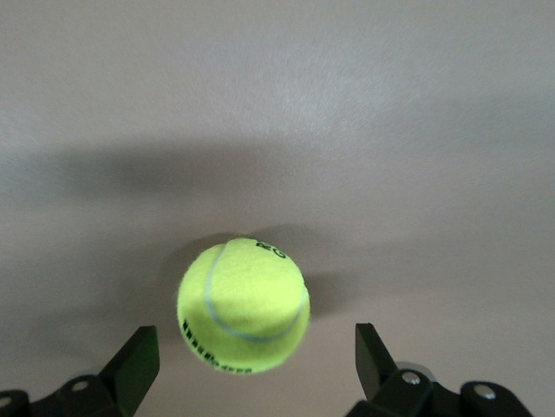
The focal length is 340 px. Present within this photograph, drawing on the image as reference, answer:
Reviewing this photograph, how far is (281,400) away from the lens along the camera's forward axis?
225 millimetres

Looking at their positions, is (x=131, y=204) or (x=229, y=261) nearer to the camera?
(x=229, y=261)

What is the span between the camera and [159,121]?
0.597ft

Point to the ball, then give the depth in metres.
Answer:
(244, 306), 0.146 metres

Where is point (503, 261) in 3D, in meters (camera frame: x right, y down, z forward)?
(0.147, 0.034, 0.218)

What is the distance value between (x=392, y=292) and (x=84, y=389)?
175mm

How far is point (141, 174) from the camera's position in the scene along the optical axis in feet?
0.614

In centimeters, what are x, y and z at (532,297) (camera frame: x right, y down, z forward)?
(17.1, 5.9, 22.6)

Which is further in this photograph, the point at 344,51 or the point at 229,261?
the point at 344,51

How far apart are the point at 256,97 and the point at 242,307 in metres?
0.111

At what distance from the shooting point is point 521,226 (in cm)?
21.4

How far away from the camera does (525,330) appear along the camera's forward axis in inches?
9.09

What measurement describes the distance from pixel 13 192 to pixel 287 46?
0.558 ft

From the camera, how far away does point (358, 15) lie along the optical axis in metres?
0.180

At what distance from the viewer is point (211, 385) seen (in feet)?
0.716

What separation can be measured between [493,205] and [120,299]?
0.237 m

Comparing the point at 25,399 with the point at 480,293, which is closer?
the point at 25,399

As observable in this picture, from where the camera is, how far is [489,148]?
202mm
